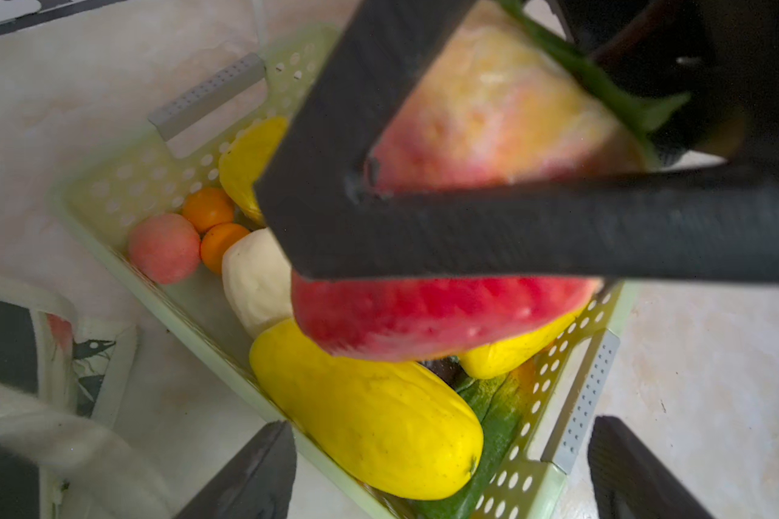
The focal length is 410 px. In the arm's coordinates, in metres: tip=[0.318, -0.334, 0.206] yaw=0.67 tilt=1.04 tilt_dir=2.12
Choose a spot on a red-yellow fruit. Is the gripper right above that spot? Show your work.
Red-yellow fruit: pixel (480, 118)
Going straight down, the gripper lands at: (392, 466)
Gap right in the picture ≈ -0.007 m (measured parallel to the ground, though from here the point appears right of the landing spot)
Gap up in the picture ≈ 0.033 m
Picture right, in the arm's axes = (cos(yaw), sin(yaw)) = (cos(0.67), sin(0.67)) = (0.784, 0.621)
Picture up, in the arm's axes = (-sin(yaw), cos(yaw)) = (-0.621, 0.784)
Move = gap right × picture right + gap up × picture up = -0.007 × (0.784, 0.621) + 0.033 × (-0.621, 0.784) = (-0.026, 0.022) m
New position = tip + move = (0.318, -0.334) + (-0.026, 0.022) = (0.292, -0.312) m
Length of the move = √((-0.026)² + 0.022²) = 0.034 m
Lined up (within 0.02 m)? 0.034 ≥ 0.02, so no
